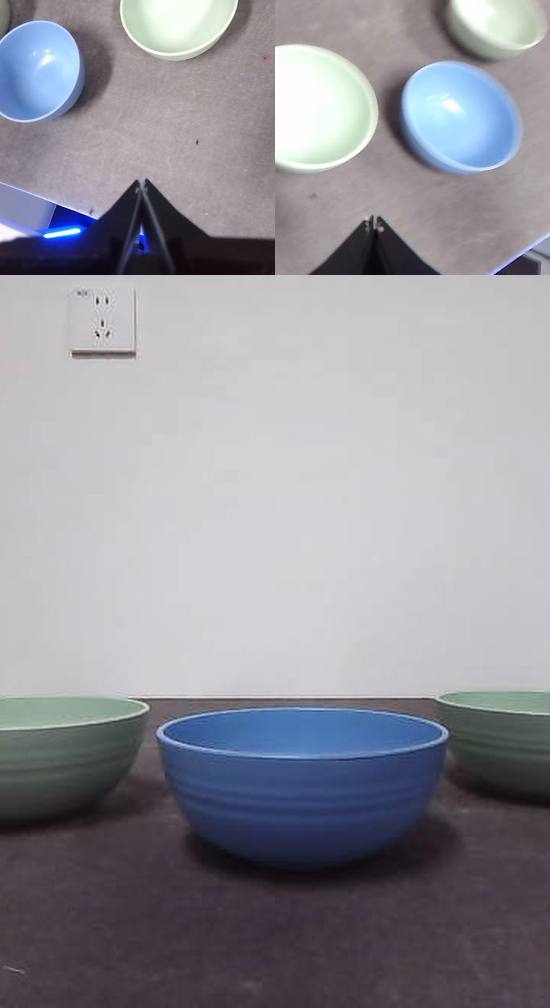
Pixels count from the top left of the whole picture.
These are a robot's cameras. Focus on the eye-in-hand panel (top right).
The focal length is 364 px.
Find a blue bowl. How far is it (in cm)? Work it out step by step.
Position in the image: (461, 116)
Edges: (400, 117), (519, 117)
Size in the image = 519 - 400 = 119 px
Actual size ≈ 14.1 cm
Distance = focal length * actual size / size in the image = 364 * 14.1 / 119 = 43.1 cm
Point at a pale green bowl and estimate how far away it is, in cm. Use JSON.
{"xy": [303, 106], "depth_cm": 39.6}
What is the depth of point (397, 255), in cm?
10.0
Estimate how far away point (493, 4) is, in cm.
54.8
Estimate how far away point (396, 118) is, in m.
0.44
